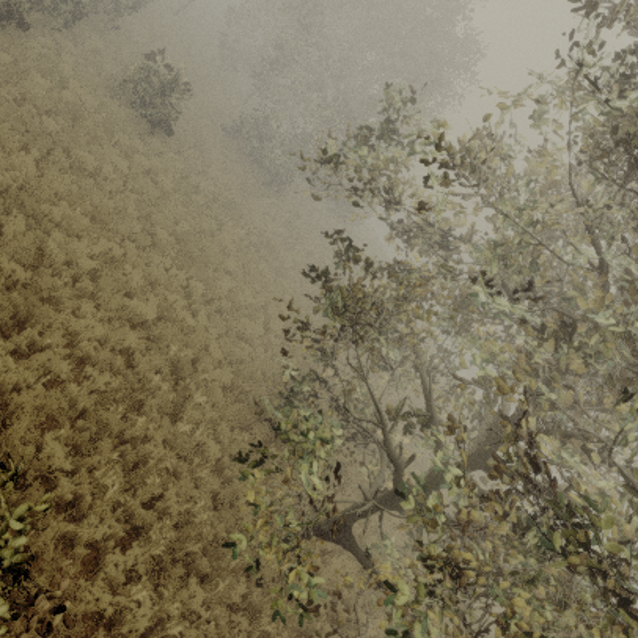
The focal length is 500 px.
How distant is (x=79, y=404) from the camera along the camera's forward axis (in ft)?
28.7

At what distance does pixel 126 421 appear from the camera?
32.5 ft

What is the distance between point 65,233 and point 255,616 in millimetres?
8733

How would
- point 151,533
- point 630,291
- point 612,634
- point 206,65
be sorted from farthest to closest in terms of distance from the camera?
point 206,65, point 151,533, point 630,291, point 612,634

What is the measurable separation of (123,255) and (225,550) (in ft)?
24.9

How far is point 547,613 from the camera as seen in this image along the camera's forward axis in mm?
4772

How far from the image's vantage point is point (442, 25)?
2436cm

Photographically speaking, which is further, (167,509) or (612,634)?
(167,509)

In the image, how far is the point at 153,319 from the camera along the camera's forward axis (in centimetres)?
1196

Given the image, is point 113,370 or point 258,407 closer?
point 113,370

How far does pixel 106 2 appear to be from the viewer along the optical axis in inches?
806

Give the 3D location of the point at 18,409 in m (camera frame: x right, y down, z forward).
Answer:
(-4.77, 1.40, 7.79)

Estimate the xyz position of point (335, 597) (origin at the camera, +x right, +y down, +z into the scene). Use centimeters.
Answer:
(28, 611, 1226)

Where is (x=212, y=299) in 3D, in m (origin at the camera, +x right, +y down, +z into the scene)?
(-3.38, -0.67, 15.60)

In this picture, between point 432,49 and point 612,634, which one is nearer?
point 612,634

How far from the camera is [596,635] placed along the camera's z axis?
430 cm

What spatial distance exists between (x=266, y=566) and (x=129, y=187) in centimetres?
1106

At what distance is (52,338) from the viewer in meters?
9.14

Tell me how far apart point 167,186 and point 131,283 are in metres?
6.35

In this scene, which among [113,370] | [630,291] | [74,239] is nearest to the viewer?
[630,291]

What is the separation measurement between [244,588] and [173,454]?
2554mm
